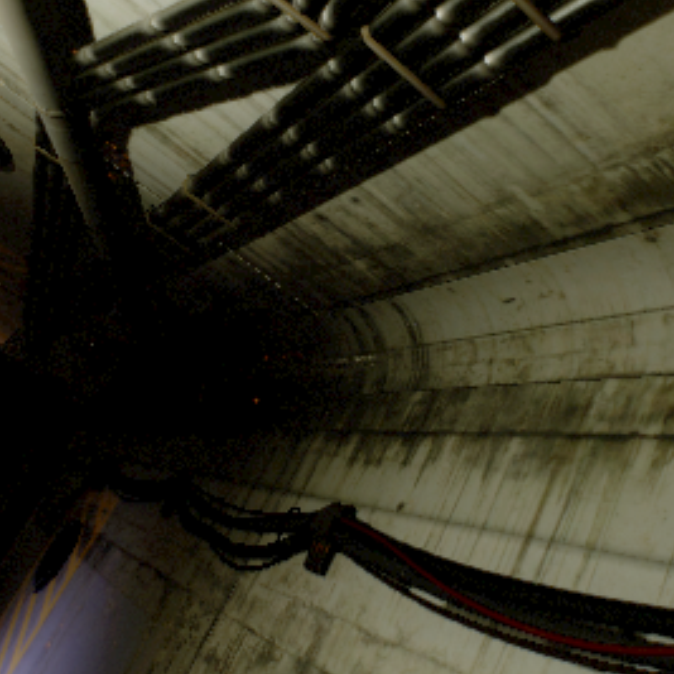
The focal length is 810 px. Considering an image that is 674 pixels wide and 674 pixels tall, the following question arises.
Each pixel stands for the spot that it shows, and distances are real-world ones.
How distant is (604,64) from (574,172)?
1.93 ft

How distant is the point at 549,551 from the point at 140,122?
3.05m

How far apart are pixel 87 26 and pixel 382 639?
3.18m

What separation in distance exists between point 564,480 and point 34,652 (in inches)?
257

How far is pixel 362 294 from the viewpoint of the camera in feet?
16.5

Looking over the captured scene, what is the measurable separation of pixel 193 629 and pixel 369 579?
6.08ft

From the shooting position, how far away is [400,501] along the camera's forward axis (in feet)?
14.0

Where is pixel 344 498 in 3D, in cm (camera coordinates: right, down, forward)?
(5, 92, 476)

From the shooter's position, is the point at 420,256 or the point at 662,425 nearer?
the point at 662,425

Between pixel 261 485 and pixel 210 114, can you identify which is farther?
pixel 261 485

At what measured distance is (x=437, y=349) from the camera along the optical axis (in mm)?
4713

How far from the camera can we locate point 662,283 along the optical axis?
3247mm

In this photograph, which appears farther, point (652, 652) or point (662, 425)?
point (662, 425)

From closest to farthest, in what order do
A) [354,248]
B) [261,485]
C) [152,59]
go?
[152,59] → [354,248] → [261,485]

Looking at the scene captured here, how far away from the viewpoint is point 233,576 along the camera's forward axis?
5.37 m

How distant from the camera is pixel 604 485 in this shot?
3.14 meters

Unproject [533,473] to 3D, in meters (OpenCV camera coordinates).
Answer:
(0.85, 0.57, 3.52)

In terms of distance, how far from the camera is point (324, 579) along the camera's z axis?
4.43 metres

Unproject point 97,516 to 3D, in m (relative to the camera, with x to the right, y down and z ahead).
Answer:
(-2.66, 1.95, 9.18)

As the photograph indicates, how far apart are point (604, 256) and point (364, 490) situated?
1.98 m

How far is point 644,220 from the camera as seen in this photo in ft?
10.1

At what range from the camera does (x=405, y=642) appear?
141 inches

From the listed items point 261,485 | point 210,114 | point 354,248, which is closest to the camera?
point 210,114
